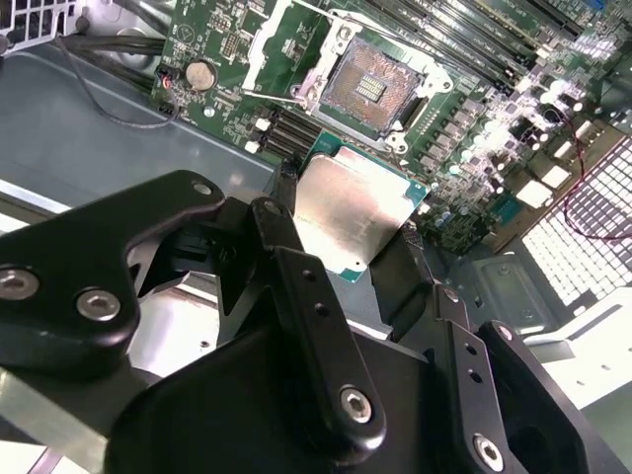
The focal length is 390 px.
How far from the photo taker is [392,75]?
27.7 centimetres

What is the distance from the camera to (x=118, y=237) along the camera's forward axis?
76 millimetres

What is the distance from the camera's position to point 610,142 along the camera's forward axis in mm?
272

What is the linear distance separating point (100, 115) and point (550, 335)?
0.327 metres

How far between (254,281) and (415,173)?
0.257 meters

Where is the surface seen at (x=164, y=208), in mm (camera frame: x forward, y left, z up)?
(91, 35, 6)

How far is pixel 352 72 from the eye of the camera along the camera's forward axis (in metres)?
0.277

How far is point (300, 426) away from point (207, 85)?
0.272 m

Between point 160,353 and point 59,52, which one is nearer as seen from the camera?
point 59,52

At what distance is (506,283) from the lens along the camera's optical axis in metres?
0.286

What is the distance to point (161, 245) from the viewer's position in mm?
102

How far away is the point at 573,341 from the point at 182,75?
321 millimetres

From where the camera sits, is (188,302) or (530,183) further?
(188,302)

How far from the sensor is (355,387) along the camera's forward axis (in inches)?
2.60

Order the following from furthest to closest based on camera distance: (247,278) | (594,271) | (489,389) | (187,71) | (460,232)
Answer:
(460,232)
(187,71)
(594,271)
(247,278)
(489,389)

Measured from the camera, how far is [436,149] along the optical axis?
1.004 feet

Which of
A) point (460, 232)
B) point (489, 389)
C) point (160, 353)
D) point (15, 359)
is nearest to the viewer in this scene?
point (15, 359)

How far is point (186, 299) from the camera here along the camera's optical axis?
1.464 feet

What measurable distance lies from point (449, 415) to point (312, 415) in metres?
0.030

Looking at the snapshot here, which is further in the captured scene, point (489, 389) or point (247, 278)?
point (247, 278)

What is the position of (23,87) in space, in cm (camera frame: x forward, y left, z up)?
(24.5, 18.5, 9.3)

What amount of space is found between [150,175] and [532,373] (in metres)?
0.224

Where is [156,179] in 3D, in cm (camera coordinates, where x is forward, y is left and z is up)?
(9.9, 4.0, 1.4)
